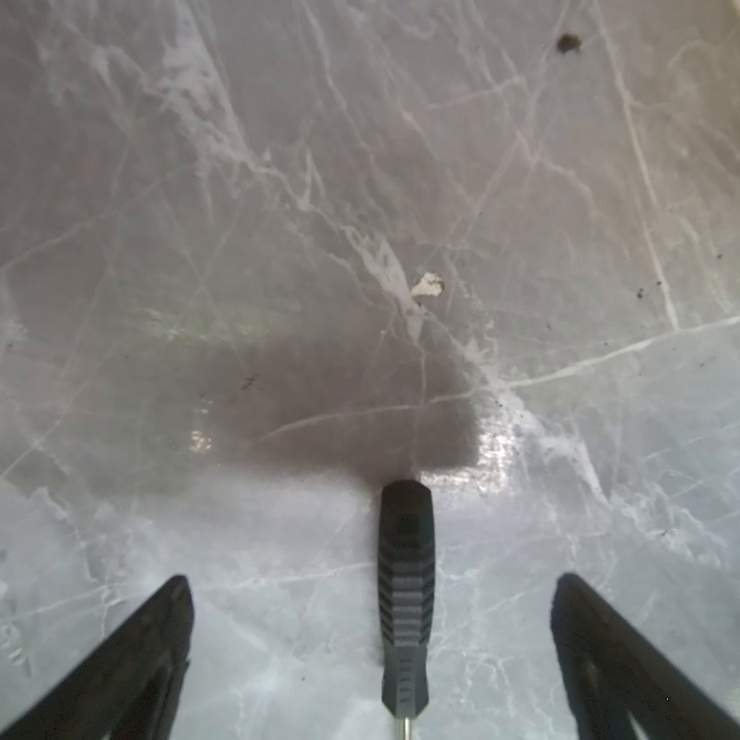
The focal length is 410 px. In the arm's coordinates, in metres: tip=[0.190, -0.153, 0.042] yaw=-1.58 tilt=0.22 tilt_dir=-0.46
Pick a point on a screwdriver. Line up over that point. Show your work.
Screwdriver: pixel (404, 517)
Where the gripper would land: (375, 539)
Gap right in the picture ≈ 0.008 m
Gap up in the picture ≈ 0.007 m
Picture right, in the arm's axes = (cos(yaw), sin(yaw)) = (cos(-1.58), sin(-1.58)) = (-0.009, -1.000)
Picture up, in the arm's axes = (-sin(yaw), cos(yaw)) = (1.000, -0.009)
Move = gap right × picture right + gap up × picture up = 0.008 × (-0.009, -1.000) + 0.007 × (1.000, -0.009) = (0.007, -0.008) m
New position = tip + move = (0.190, -0.153) + (0.007, -0.008) = (0.197, -0.161) m
Distance to move = √(0.007² + (-0.008)²) = 0.011 m
Lined up to begin with (within 0.02 m)? 0.011 < 0.02, so yes
